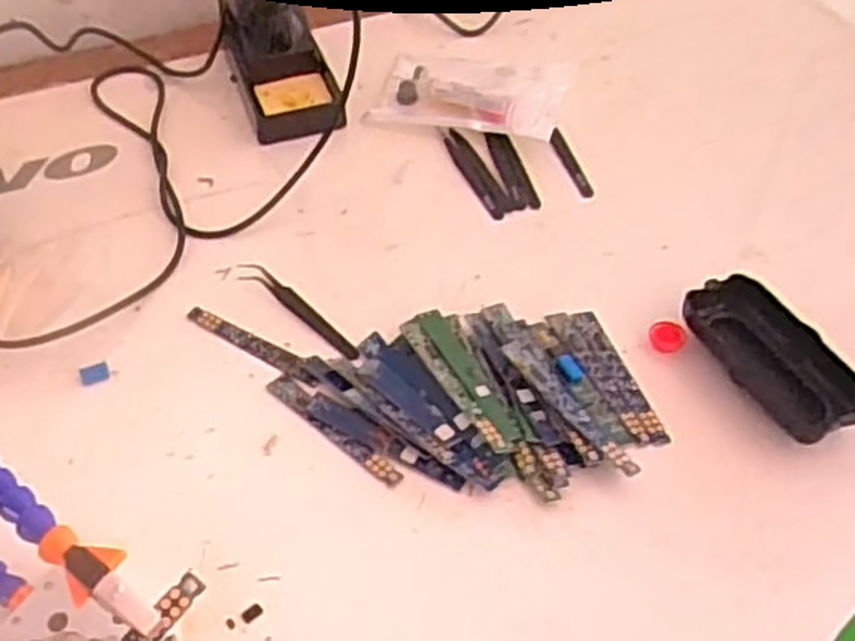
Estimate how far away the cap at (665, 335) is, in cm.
54.4
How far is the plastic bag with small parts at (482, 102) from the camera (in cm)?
70.6
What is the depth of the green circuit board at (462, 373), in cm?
52.1
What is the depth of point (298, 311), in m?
0.573
